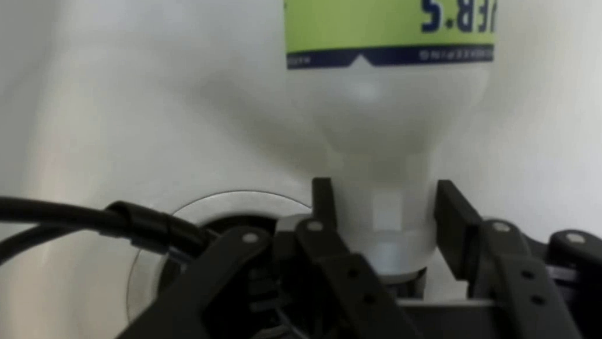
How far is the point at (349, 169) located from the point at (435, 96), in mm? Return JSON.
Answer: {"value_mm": 37}
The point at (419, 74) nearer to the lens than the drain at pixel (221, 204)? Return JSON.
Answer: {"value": true}
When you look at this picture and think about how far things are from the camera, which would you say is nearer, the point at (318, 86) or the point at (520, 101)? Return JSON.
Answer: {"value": "point at (318, 86)"}
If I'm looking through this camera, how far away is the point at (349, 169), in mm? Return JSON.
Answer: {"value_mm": 143}
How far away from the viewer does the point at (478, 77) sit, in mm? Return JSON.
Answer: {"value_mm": 126}
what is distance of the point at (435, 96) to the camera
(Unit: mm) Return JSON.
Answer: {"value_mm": 121}
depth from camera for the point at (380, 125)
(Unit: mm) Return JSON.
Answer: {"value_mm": 126}
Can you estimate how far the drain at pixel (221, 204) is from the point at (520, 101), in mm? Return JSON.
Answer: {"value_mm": 141}
